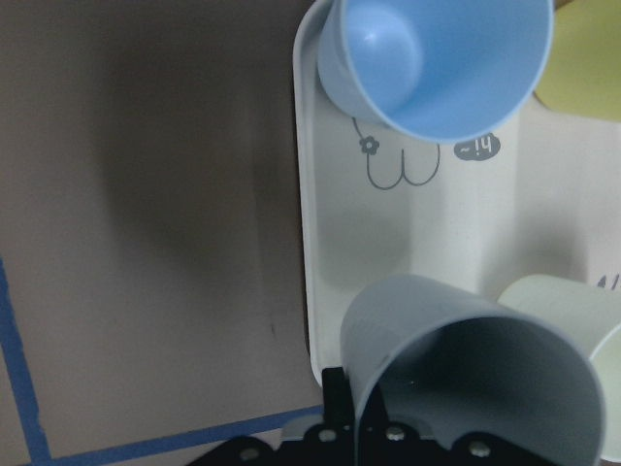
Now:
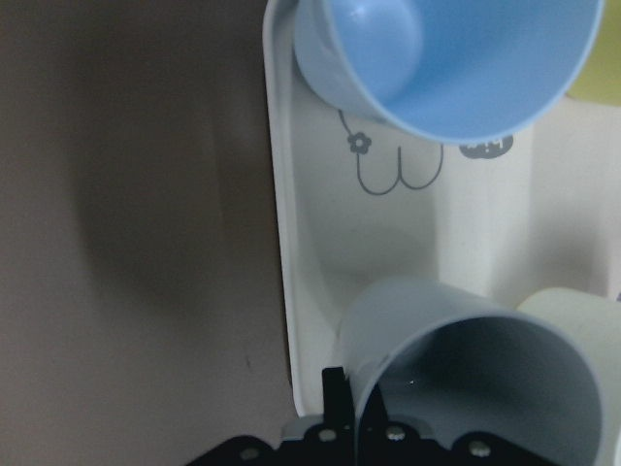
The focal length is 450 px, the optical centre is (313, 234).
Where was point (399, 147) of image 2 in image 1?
[402, 148]
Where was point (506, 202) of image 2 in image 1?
[495, 198]
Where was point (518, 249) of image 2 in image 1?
[505, 239]
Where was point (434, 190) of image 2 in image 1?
[432, 186]
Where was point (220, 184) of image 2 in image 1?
[254, 178]
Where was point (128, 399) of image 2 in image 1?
[172, 357]
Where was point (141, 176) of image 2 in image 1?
[191, 169]
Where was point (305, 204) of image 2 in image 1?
[323, 195]
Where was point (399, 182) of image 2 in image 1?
[402, 178]
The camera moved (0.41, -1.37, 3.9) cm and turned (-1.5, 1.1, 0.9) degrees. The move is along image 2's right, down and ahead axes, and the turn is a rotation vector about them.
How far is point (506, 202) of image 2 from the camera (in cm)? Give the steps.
Match in image 1: (495, 198)
Lens distortion: small
Corrected for the turn = (495, 198) rotated by (1.5, -1.1, -0.9) degrees = (485, 184)
Disparity in x = 485 − 506 = -21 px
Pixels from centre = 485 − 313 = 172 px
Depth = (focal length × move right − pixels from centre × move ahead) / disparity = (450 × 0.41 − 172 × 3.9) / (-21) = (184.5 − 670.8) / (-21) = -486.3 / (-21) = 23.2 cm
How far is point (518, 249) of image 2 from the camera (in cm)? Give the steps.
Match in image 1: (505, 239)
Lens distortion: small
Corrected for the turn = (505, 239) rotated by (1.5, -1.1, -0.9) degrees = (495, 224)
Disparity in y = 224 − 249 = -25 px
Pixels from centre = 224 − 234 = -10 px
Depth = (focal length × move down − pixels from centre × move ahead) / disparity = (450 × (-1.37) − (-10) × 3.9) / (-25) = (-616.5 − (-39)) / (-25) = -577.5 / (-25) = 23.1 cm
